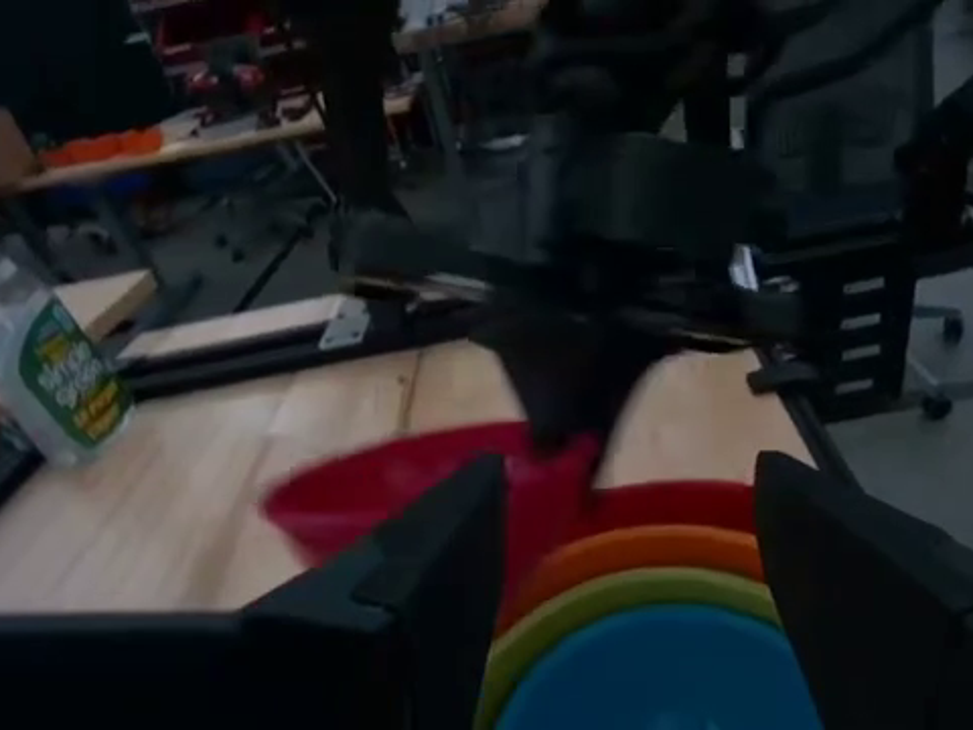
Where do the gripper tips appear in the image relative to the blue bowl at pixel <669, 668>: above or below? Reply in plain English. In the image, the gripper tips are above the blue bowl at pixel <669, 668>.
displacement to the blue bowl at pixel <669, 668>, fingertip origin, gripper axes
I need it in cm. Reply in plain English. Relative to the jaws and in their own frame, the blue bowl at pixel <669, 668> is 2.8 cm to the right, 17.9 cm down and 14.3 cm forward.
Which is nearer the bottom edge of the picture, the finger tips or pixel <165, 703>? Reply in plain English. Pixel <165, 703> is nearer the bottom of the picture than the finger tips.
